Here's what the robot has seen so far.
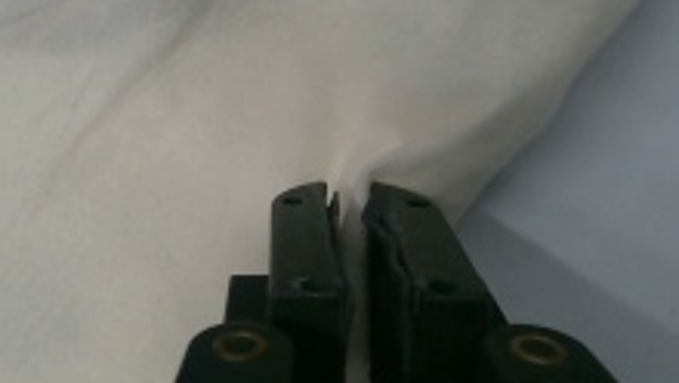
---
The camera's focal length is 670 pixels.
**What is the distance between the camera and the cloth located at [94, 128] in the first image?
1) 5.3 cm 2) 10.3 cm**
2)

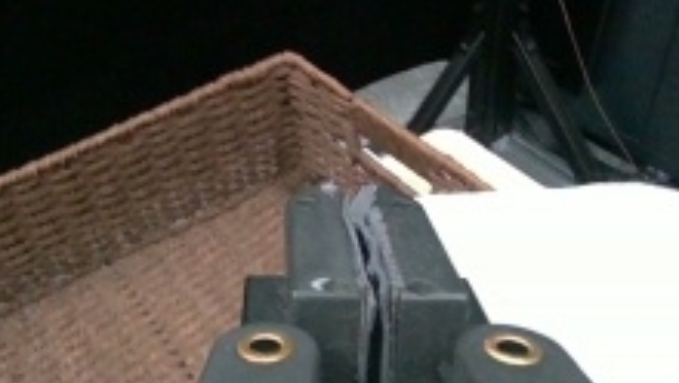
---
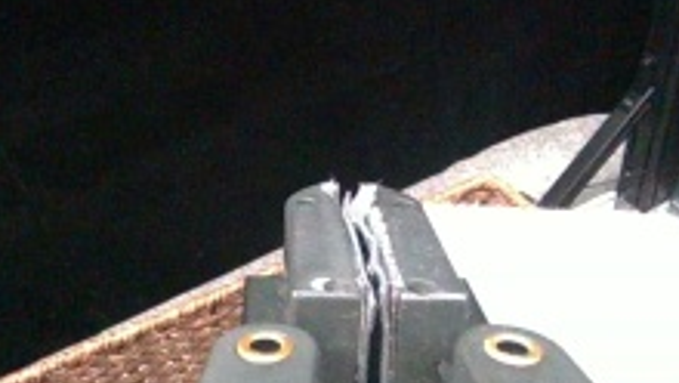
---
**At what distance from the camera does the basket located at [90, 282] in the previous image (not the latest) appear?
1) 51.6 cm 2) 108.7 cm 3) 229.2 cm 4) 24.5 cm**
1)

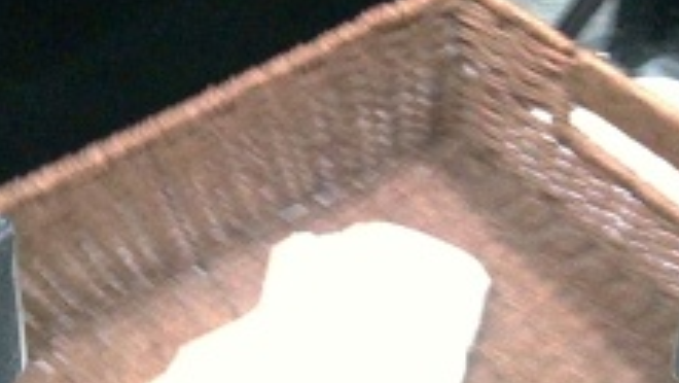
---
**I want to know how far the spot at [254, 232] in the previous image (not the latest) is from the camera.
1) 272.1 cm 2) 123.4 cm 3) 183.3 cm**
2)

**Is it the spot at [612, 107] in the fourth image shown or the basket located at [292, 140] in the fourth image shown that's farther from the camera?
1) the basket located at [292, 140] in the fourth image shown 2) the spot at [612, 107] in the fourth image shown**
1)

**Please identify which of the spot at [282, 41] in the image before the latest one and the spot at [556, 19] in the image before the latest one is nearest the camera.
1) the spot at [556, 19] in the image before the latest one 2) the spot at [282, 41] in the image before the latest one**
2)

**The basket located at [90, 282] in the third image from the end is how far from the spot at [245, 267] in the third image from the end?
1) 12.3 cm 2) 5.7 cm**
1)

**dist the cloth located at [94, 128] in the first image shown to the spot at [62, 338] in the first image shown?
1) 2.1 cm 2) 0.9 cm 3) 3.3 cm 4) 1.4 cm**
3)

